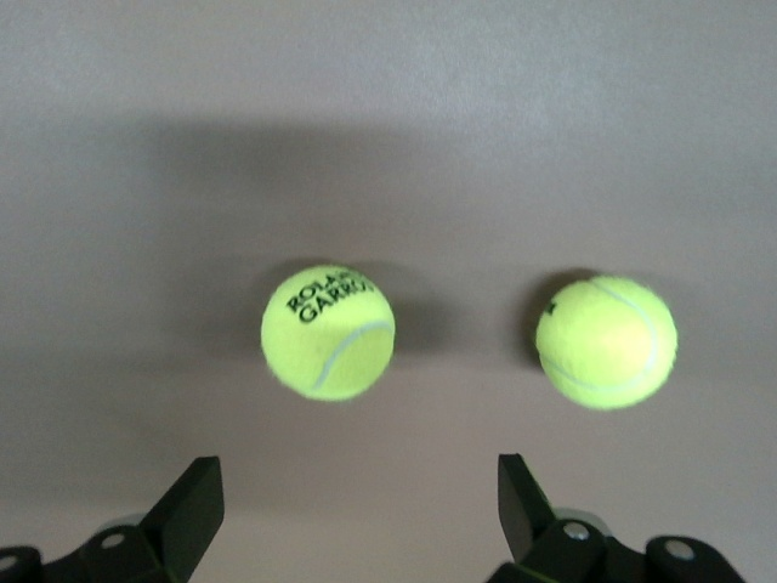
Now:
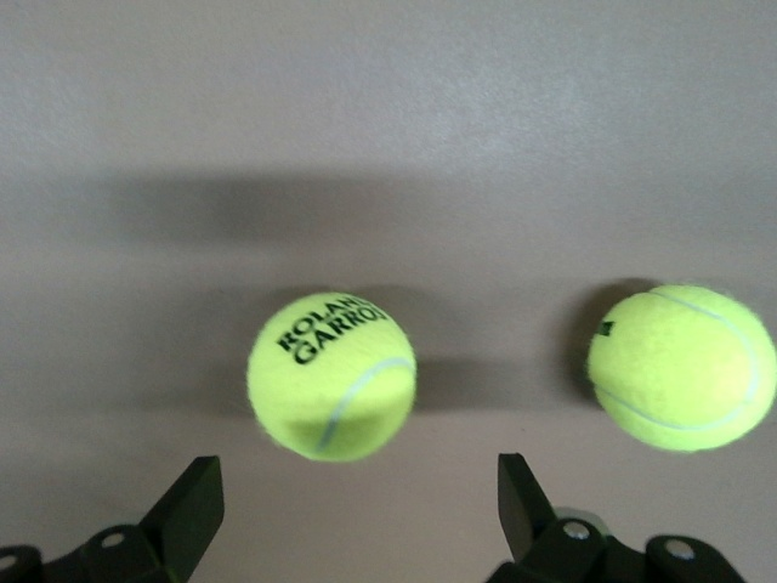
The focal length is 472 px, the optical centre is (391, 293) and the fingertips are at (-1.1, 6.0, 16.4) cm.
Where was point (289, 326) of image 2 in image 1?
[296, 292]
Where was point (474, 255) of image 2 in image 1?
[450, 239]
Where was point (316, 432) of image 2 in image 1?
[313, 376]
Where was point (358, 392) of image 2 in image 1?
[348, 348]
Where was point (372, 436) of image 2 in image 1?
[357, 383]
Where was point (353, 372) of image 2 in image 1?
[345, 331]
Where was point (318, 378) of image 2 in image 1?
[317, 334]
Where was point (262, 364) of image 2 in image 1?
[274, 320]
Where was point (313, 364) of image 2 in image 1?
[314, 323]
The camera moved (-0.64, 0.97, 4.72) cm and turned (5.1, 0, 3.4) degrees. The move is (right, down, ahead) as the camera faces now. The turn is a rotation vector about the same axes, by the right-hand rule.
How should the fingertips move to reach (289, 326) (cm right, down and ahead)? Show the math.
Same point in image 1: (296, 292)
Lens distortion: small
Without the rotation = (296, 292) rotated by (-5.1, 0, -3.4) degrees = (297, 340)
Parallax in y = 340 - 326 = 14 px
Pixels from centre = 340 - 293 = 47 px
Depth = (focal length * move down - pixels from centre * move ahead) / parallax = (472 * 0.97 - 47 * 4.72) / 14 = (457.84 - 221.84) / 14 = 236 / 14 = 16.9 cm
Right of the camera = (x - centre x) * depth / focal length = (289 - 391) * 16.9 / 472 = -3.7 cm
Down from the camera = (y - centre y) * depth / focal length = (326 - 293) * 16.9 / 472 = 1.2 cm
From the fingertips = (right, down, depth) - fingertips = (-3.7, 1.2, 16.9) - (-1.1, 6.0, 16.4) = (-2.6, -4.8, 0.5) cm
Between the fingers? no
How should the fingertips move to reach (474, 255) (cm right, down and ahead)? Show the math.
Same point in image 1: (450, 239)
Lens distortion: small
Without the rotation = (450, 239) rotated by (-5.1, 0, -3.4) degrees = (448, 278)
Parallax in x = 448 - 474 = -26 px
Pixels from centre = 448 - 391 = 57 px
Depth = (focal length * move right - pixels from centre * move ahead) / parallax = (472 * (-0.64) - 57 * 4.72) / (-26) = (-302.08 - 269.04) / (-26) = -571.12 / (-26) = 22.0 cm
Right of the camera = (x - centre x) * depth / focal length = (474 - 391) * 22.0 / 472 = 3.9 cm
Down from the camera = (y - centre y) * depth / focal length = (255 - 293) * 22.0 / 472 = -1.8 cm
From the fingertips = (right, down, depth) - fingertips = (3.9, -1.8, 22.0) - (-1.1, 6.0, 16.4) = (5.0, -7.8, 5.6) cm
Between the fingers? no
